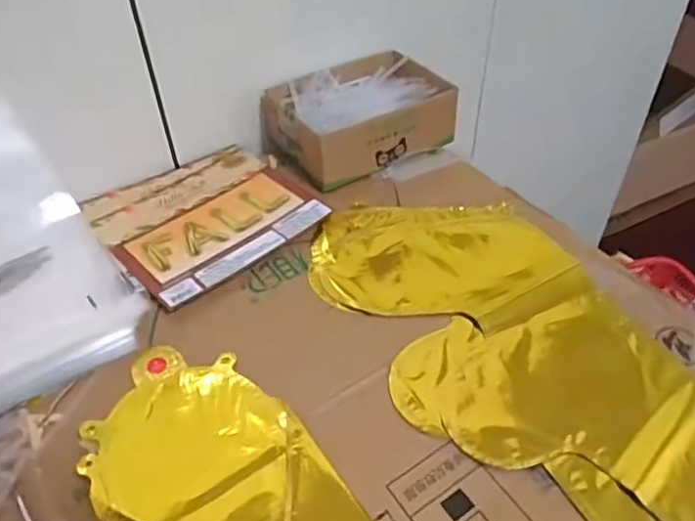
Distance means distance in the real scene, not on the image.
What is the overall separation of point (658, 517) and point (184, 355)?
36.4 cm

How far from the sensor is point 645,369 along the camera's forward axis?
466 mm

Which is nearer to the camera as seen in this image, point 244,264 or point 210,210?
point 244,264

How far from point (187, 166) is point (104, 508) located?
1.305 feet

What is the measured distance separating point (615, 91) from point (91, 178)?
111.0 cm

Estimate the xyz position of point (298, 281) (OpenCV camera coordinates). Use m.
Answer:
(-0.045, 0.019, 0.553)

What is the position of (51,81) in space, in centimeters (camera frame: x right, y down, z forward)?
(-31.3, -18.9, 62.9)

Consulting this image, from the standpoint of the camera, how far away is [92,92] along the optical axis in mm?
680

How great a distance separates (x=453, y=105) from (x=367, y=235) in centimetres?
19.8

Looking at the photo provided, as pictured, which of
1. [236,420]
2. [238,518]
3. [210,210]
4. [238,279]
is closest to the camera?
[238,518]

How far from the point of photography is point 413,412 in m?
0.45

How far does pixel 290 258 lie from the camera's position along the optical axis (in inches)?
22.50

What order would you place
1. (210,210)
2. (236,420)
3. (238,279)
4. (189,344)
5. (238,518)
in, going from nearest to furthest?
(238,518)
(236,420)
(189,344)
(238,279)
(210,210)

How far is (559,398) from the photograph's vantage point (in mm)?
456

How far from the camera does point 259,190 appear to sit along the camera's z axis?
642 millimetres

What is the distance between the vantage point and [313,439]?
428 mm

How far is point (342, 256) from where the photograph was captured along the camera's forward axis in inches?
22.41

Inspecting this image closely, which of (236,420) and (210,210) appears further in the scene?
(210,210)

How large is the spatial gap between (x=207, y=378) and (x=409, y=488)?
0.17 metres

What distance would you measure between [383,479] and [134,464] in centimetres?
17.3

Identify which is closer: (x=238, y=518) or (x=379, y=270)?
(x=238, y=518)

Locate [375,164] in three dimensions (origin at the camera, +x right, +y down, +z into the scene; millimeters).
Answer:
(31, -106, 662)

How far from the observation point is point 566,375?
465mm
